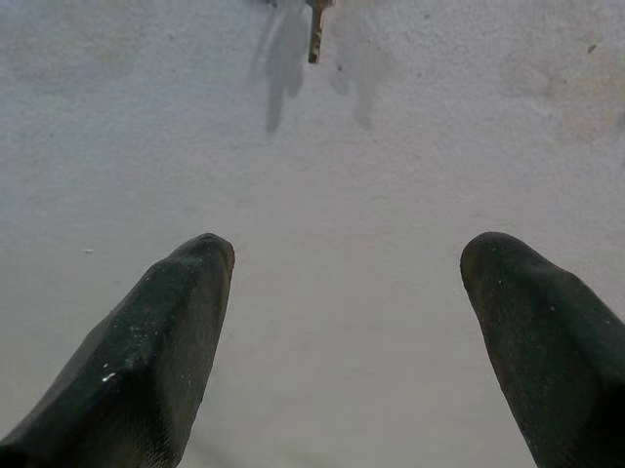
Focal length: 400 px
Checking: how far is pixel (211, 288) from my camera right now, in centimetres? 8.4cm.
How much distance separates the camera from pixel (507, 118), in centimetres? 21.6cm.
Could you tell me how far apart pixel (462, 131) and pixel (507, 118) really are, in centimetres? 2.4cm.
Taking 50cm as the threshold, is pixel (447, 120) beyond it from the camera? No.
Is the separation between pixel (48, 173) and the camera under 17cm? No.
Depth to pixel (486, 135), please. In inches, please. 8.7in.
